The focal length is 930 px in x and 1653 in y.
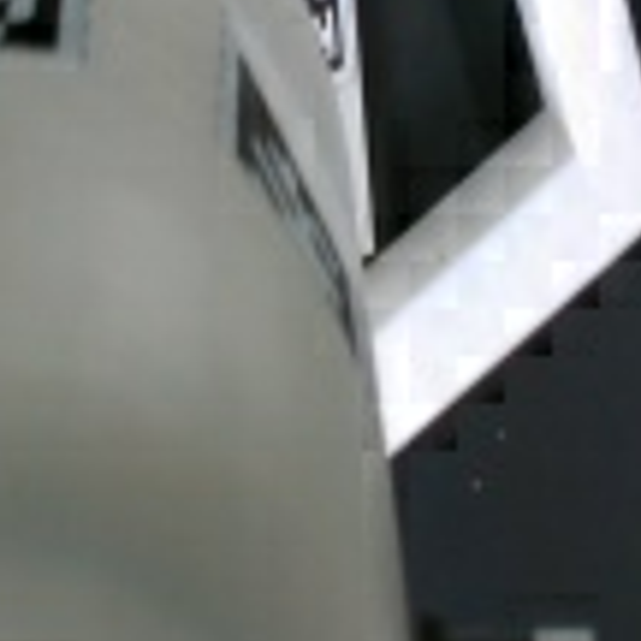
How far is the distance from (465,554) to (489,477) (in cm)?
1.6

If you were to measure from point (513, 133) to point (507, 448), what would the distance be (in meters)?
0.055

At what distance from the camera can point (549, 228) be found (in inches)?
9.57

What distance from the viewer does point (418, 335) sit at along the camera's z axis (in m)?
0.246

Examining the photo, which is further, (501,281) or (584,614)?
(584,614)

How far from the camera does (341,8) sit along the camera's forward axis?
0.801 feet

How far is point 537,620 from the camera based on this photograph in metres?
0.298

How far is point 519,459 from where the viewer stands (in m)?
0.288

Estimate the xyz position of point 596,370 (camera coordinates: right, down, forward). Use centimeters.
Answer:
(8.3, 0.8, 28.3)

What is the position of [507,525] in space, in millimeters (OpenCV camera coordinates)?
(58, 35, 292)

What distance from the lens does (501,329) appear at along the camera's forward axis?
247 mm

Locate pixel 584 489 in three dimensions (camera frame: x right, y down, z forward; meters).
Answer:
(0.081, 0.029, 0.291)

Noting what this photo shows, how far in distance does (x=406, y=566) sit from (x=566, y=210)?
0.086 meters

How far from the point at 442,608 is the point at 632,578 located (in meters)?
0.060

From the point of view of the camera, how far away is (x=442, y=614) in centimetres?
29.7

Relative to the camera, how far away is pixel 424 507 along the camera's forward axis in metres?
0.289

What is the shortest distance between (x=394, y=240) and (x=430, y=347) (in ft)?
0.102

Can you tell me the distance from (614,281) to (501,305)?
52 mm

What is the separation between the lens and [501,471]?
28.8 cm
